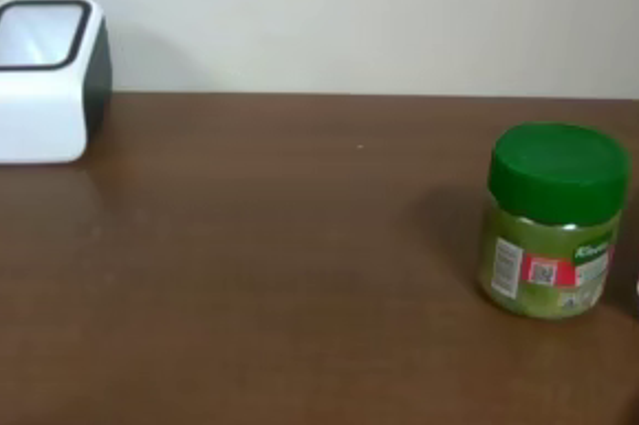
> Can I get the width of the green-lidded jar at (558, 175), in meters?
Approximately 0.062 m.
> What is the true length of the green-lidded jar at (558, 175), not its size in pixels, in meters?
0.098 m.
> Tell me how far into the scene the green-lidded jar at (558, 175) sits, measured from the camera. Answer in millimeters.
I'd say 330 mm.
